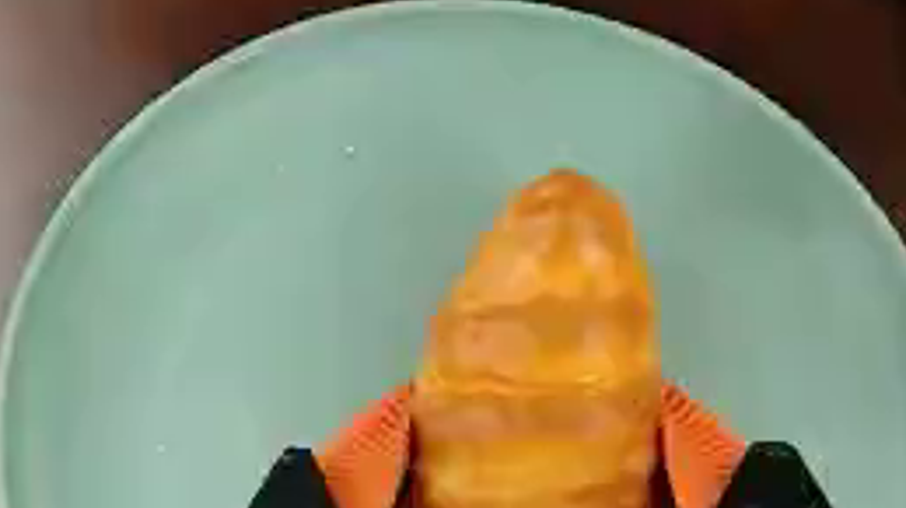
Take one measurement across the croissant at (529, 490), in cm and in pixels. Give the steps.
Real size ≈ 4.5 cm
Opposite edges: (418, 490), (645, 490)
Size in pixels = 645 - 418 = 227 px
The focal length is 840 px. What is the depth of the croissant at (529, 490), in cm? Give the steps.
Depth = focal length * real size / size in pixels = 840 * 4.5 / 227 = 16.7 cm
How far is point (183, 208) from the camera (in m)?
0.219
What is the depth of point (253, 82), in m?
0.207
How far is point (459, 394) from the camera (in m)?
0.167
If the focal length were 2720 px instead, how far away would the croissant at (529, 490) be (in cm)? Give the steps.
Depth = focal length * real size / size in pixels = 2720 * 4.5 / 227 = 53.9 cm
